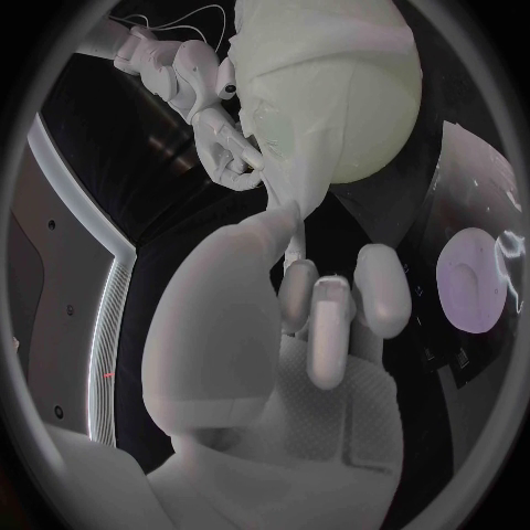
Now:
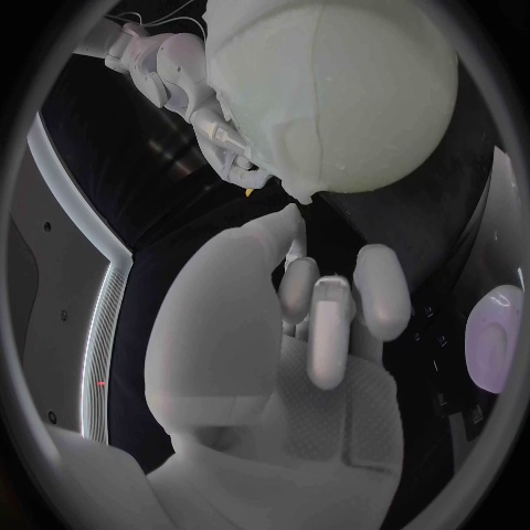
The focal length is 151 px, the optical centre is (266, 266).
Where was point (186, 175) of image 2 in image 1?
[186, 169]
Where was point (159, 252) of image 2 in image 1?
[162, 245]
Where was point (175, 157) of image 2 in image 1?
[176, 153]
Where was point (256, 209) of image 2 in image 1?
[257, 201]
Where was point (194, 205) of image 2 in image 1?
[196, 199]
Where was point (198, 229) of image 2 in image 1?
[200, 221]
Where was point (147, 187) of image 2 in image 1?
[149, 182]
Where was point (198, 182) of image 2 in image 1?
[198, 177]
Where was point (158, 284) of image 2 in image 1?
[162, 275]
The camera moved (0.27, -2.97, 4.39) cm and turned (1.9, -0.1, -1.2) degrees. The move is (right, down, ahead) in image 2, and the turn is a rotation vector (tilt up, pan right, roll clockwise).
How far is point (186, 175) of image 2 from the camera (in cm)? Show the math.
Match in image 1: (186, 169)
Lens distortion: too large to triangulate
Estimated depth ≈ 89.0 cm
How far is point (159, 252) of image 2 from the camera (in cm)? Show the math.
Match in image 1: (162, 245)
Lens distortion: too large to triangulate
Estimated depth ≈ 98.5 cm
